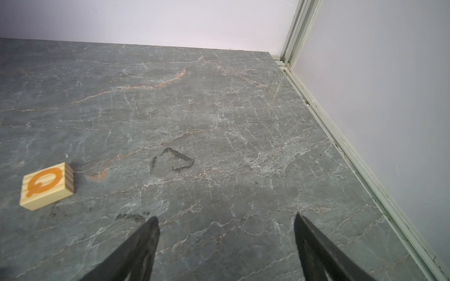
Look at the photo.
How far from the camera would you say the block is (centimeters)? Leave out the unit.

14

